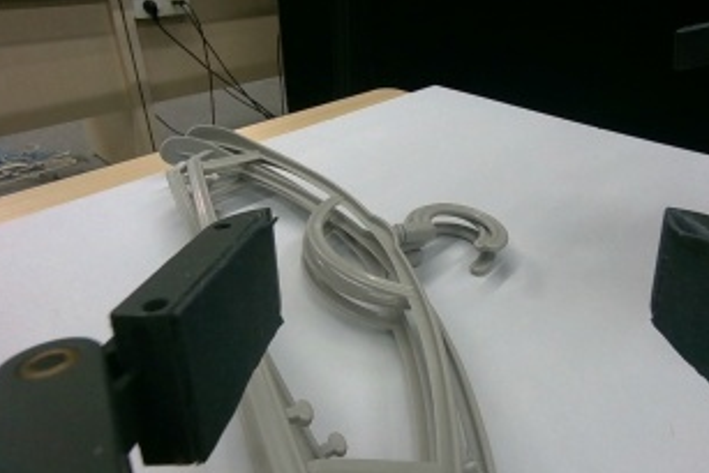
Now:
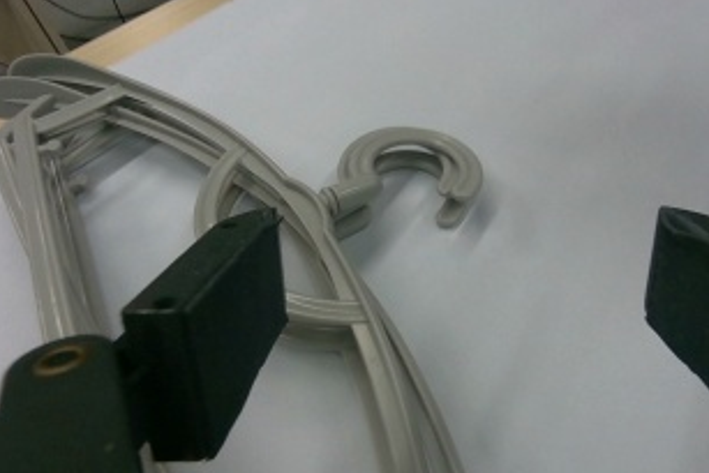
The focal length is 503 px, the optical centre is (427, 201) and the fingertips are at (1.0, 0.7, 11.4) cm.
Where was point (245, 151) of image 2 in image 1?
[342, 198]
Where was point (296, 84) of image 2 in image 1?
[377, 173]
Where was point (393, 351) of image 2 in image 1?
[438, 326]
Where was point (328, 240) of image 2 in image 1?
[397, 250]
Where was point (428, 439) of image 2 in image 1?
[459, 400]
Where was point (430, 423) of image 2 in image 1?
[461, 386]
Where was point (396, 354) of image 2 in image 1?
[439, 328]
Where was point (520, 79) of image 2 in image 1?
[544, 193]
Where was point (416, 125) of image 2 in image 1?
[462, 203]
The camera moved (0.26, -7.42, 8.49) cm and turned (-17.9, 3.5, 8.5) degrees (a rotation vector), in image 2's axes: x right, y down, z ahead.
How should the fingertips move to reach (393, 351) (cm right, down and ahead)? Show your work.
In image 1: (438, 326)
Lens distortion: small
Without the rotation = (438, 326) rotated by (17.9, -3.5, -8.5) degrees = (414, 166)
Shift in y = 166 - 351 = -185 px
Pixels from centre = 166 - 201 = -35 px
Depth = (focal length * move down - pixels from centre * move ahead) / shift = (503 * (-7.42) - (-35) * 8.49) / (-185) = (-3732.26 - (-297.15)) / (-185) = -3435.11 / (-185) = 18.6 cm
Right of the camera = (x - centre x) * depth / focal length = (393 - 427) * 18.6 / 503 = -1.3 cm
Down from the camera = (y - centre y) * depth / focal length = (351 - 201) * 18.6 / 503 = 5.5 cm
From the fingertips = (right, down, depth) - fingertips = (-1.3, 5.5, 18.6) - (1.0, 0.7, 11.4) = (-2.3, 4.8, 7.2) cm
Between the fingers? no
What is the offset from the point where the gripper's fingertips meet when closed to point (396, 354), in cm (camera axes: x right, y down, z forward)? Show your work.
In image 1: (439, 328)
Lens distortion: small
Without the rotation = (439, 328) rotated by (17.9, -3.5, -8.5) degrees = (415, 168)
Shift in y = 168 - 354 = -186 px
Pixels from centre = 168 - 201 = -33 px
Depth = (focal length * move down - pixels from centre * move ahead) / shift = (503 * (-7.42) - (-33) * 8.49) / (-186) = (-3732.26 - (-280.17)) / (-186) = -3452.09 / (-186) = 18.6 cm
Right of the camera = (x - centre x) * depth / focal length = (396 - 427) * 18.6 / 503 = -1.1 cm
Down from the camera = (y - centre y) * depth / focal length = (354 - 201) * 18.6 / 503 = 5.7 cm
From the fingertips = (right, down, depth) - fingertips = (-1.1, 5.7, 18.6) - (1.0, 0.7, 11.4) = (-2.1, 5.0, 7.2) cm
Between the fingers? no
